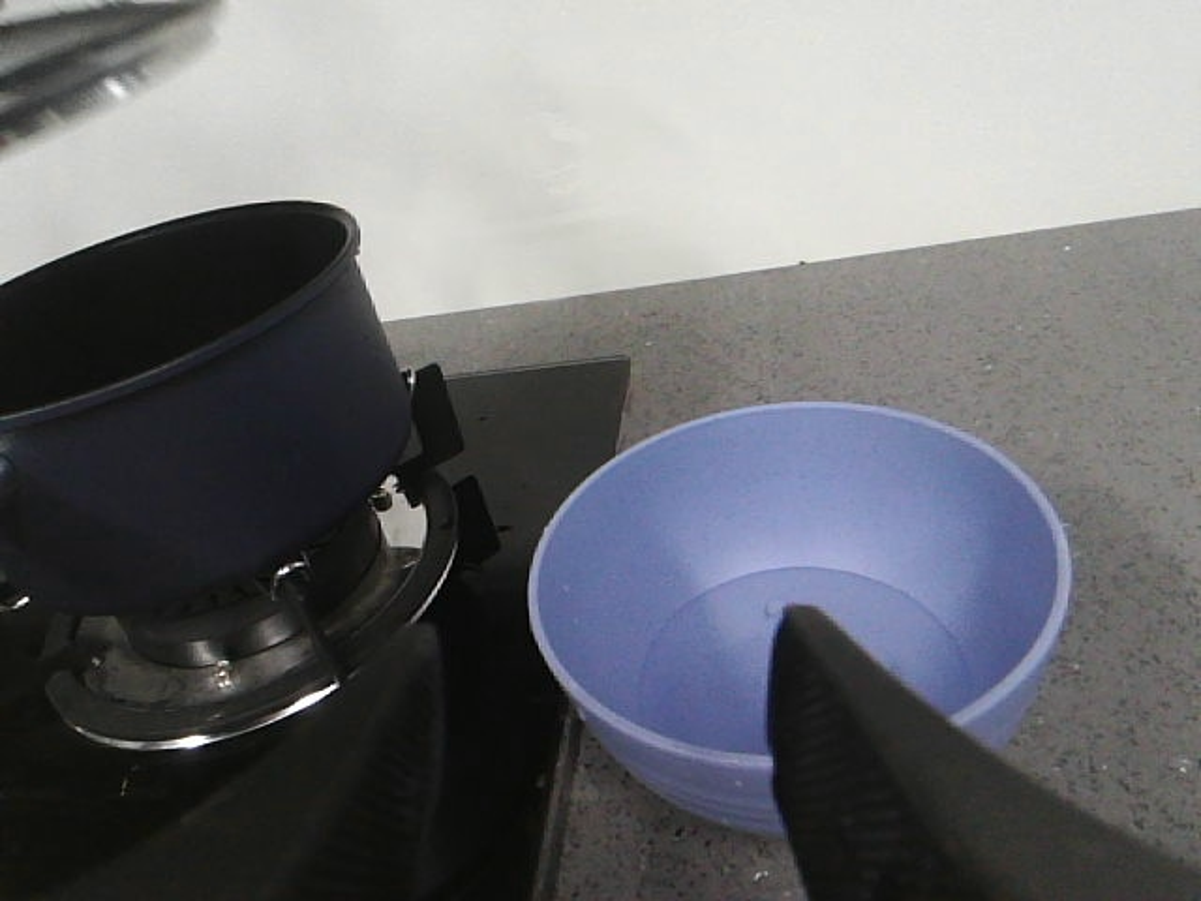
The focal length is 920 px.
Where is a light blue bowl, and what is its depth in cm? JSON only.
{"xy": [826, 545], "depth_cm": 33.7}
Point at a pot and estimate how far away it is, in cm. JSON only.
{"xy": [190, 432], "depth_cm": 27.9}
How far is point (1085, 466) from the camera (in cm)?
37.6
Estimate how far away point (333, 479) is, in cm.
31.9
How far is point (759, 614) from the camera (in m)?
0.329
